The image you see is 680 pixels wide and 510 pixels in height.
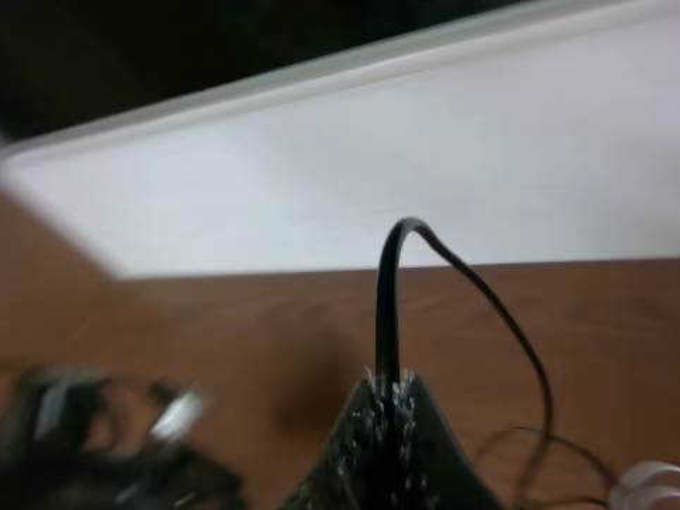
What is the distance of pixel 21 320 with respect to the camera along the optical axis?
1051 millimetres

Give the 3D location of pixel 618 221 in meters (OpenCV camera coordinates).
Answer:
(0.380, -0.046, 0.593)

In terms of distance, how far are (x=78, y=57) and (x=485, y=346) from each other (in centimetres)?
94.0

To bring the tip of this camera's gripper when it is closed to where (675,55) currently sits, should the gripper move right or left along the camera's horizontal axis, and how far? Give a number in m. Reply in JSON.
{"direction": "right", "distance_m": 0.322}

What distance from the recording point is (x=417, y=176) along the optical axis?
648 millimetres

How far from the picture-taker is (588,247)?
2.113 ft

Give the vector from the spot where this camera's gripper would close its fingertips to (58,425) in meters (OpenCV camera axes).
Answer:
(-0.249, 0.113, 0.321)

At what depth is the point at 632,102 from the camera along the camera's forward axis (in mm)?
469

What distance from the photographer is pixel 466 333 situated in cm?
67.9

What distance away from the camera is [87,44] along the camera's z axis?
3.013ft

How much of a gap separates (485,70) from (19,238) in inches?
39.79

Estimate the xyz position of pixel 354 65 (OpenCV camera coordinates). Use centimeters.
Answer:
(1.9, -23.0, 55.6)

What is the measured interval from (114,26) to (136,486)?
79.8cm

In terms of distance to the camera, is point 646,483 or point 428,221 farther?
point 428,221

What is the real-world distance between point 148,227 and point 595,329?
0.860 m

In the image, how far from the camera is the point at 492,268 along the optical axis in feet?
2.410

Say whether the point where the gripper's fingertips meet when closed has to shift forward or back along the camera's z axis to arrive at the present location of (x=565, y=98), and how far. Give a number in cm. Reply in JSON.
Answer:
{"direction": "forward", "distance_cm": 39.5}

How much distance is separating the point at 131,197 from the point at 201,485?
2.129ft

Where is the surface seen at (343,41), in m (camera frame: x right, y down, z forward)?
(0.008, -0.345, 0.742)

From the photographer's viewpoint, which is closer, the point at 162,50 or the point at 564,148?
the point at 564,148

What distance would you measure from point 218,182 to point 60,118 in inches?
21.79

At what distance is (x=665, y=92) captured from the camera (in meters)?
0.448

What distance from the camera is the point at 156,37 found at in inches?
33.76

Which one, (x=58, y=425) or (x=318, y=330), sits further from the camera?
(x=318, y=330)

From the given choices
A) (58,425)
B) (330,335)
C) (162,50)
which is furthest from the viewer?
(162,50)

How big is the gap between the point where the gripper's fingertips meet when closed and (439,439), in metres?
0.028

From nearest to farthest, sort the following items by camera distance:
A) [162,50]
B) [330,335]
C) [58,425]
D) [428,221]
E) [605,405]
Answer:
[58,425] < [605,405] < [428,221] < [330,335] < [162,50]
